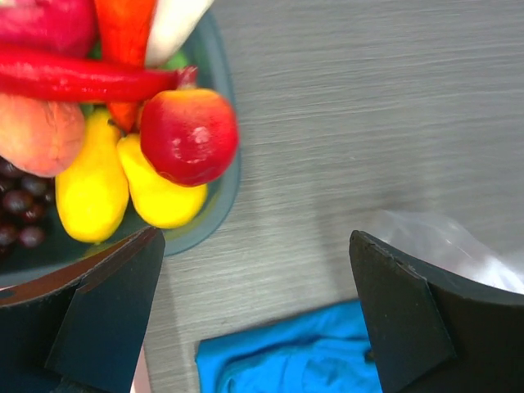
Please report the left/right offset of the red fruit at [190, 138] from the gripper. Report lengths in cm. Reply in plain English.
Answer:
Relative to the jaws, the side-to-side position of the red fruit at [190, 138] is 4.5 centimeters left.
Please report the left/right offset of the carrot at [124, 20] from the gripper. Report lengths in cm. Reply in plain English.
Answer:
Relative to the jaws, the side-to-side position of the carrot at [124, 20] is 8.6 centimeters left.
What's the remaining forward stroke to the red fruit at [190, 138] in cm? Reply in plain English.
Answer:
Looking down the gripper's axis, the fingertips are behind the red fruit at [190, 138] by 8.8 centimeters.
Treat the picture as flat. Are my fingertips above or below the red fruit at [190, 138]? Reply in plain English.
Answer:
In the picture, the fingertips are below the red fruit at [190, 138].
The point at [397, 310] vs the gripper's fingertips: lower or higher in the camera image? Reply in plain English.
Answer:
The point at [397, 310] is lower in the camera image.
